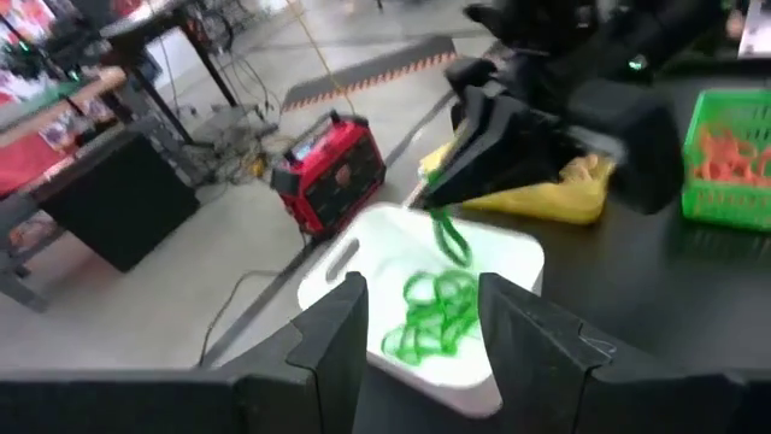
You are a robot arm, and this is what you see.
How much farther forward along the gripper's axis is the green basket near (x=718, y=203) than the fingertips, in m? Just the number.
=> 0.239
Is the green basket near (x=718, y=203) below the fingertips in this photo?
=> no
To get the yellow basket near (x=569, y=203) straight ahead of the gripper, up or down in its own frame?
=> down
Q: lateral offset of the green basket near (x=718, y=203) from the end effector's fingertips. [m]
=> right by 0.288
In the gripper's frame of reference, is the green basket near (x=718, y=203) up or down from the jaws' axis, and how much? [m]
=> down by 0.049
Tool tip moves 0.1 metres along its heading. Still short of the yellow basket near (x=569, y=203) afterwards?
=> yes
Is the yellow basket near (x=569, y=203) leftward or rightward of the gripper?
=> right
